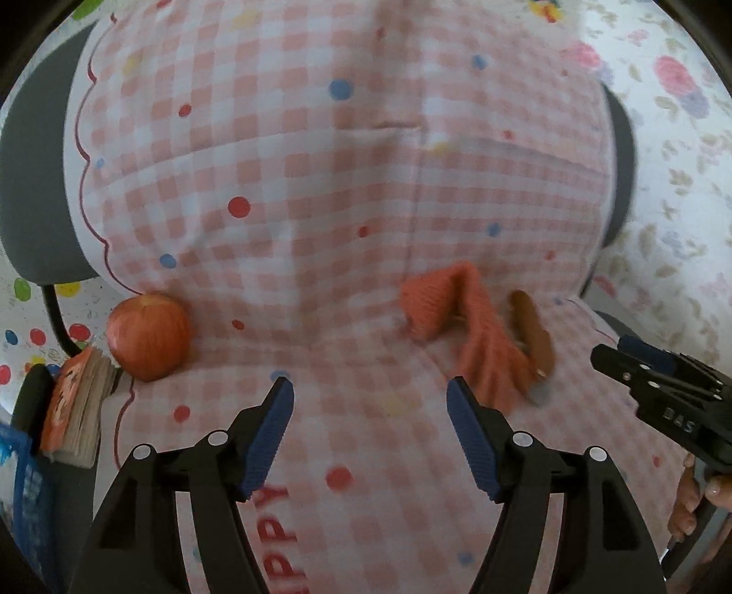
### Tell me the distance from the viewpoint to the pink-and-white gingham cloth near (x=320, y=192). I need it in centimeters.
~17.2 centimetres.

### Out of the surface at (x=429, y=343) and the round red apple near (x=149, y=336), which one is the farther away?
The surface at (x=429, y=343).

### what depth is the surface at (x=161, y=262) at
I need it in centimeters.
~17.5 centimetres.

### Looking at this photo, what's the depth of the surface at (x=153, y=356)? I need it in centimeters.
~17.2 centimetres.

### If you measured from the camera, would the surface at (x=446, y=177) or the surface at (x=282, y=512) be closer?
The surface at (x=282, y=512).

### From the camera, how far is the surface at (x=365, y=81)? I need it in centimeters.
~13.7 centimetres.

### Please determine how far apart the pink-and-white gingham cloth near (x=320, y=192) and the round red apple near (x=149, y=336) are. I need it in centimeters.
~16.9 centimetres.

